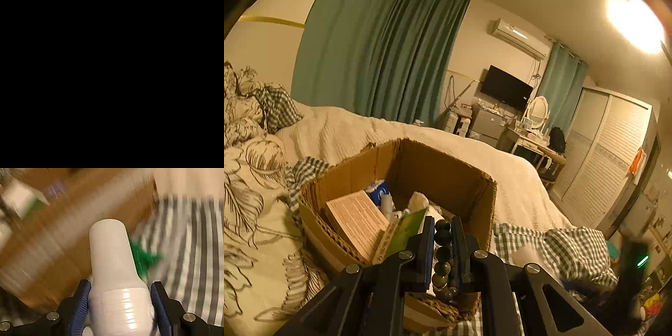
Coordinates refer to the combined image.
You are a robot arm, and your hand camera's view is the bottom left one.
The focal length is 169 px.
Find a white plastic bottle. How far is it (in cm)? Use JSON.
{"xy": [119, 295], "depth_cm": 9.6}
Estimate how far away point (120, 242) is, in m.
0.128
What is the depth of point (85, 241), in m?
0.205
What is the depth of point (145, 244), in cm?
26.2
